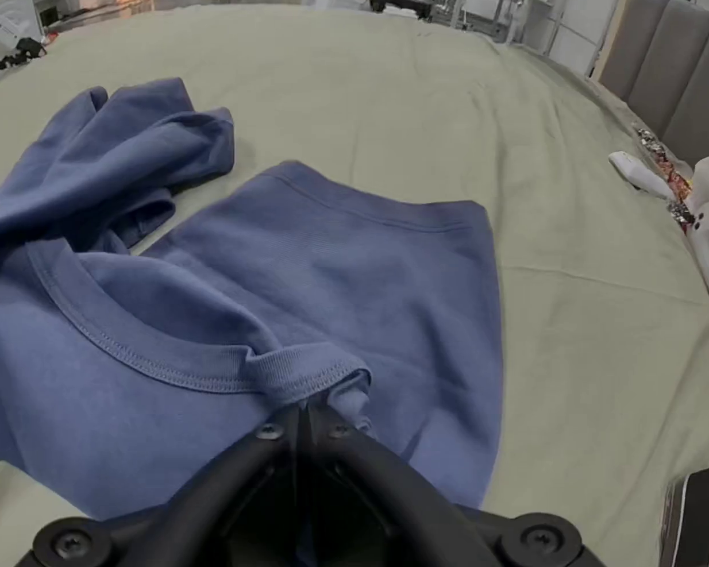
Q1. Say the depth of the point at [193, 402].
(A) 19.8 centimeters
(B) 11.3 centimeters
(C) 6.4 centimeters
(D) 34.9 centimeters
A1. B

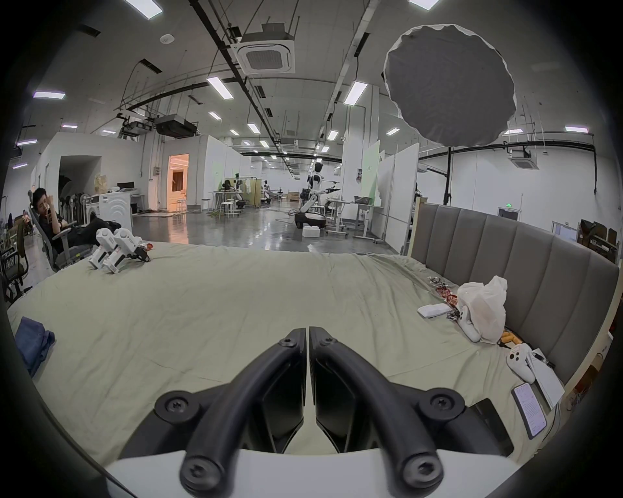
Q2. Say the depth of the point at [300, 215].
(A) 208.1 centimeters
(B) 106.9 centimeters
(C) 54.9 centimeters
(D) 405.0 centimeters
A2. D

